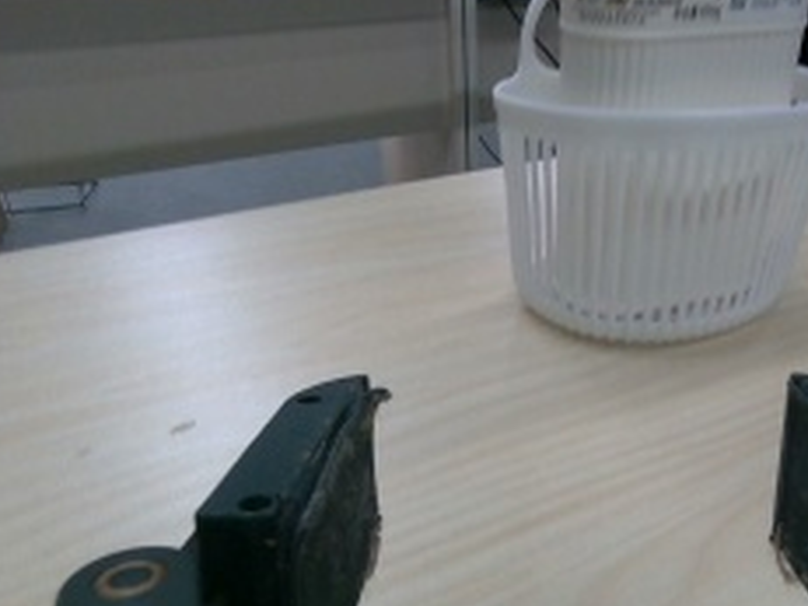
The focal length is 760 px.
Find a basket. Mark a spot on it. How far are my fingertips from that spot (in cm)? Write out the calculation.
Where the fingertips would meet: at (582, 425), depth ≈ 11.4 cm
Basket: at (659, 194), depth ≈ 27.6 cm
Forward = object depth - fingertip depth = 27.6 - 11.4 = 16.2 cm
Right of the fingertips ≈ 4.2 cm
Down from the fingertips ≈ -7.3 cm
Distance = √(forward² + right² + down²) = √(16.2² + 4.2² + (-7.3)²) = 18.3 cm
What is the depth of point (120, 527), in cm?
23.4
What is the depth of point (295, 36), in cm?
147.3
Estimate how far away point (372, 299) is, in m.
0.361
